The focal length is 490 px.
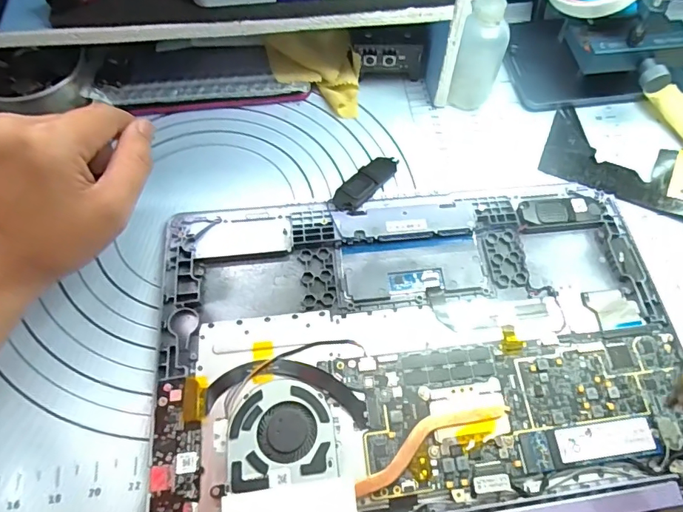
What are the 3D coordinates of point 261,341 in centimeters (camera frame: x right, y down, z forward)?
(-4.9, 5.3, 31.0)

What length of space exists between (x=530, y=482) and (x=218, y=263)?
0.235 metres

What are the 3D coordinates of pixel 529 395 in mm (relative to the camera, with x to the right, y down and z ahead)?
(114, 85, 289)

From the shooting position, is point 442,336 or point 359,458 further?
point 442,336

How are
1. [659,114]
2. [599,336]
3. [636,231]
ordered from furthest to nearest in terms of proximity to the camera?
[659,114] > [636,231] > [599,336]

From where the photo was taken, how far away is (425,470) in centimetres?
27.1

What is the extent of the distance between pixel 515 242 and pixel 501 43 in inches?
5.90

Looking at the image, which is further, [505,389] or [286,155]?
[286,155]

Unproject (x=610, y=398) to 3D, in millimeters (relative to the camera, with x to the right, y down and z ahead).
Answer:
(164, 87, 286)

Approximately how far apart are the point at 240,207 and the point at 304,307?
93 millimetres

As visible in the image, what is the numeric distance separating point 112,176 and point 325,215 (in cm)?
13.4

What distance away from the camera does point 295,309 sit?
12.69 inches

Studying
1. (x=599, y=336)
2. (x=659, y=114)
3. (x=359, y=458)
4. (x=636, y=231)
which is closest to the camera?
(x=359, y=458)

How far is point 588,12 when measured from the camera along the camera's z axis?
1.122 ft

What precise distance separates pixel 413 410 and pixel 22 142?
9.73 inches

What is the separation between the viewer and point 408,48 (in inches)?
15.45

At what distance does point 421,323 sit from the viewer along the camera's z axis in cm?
31.6

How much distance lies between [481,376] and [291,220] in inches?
6.55

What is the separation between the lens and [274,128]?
393mm

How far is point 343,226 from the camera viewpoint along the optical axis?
34.3cm

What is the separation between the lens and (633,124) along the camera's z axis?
0.391 m

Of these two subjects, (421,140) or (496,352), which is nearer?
(496,352)

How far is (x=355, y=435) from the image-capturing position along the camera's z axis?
28.3 centimetres
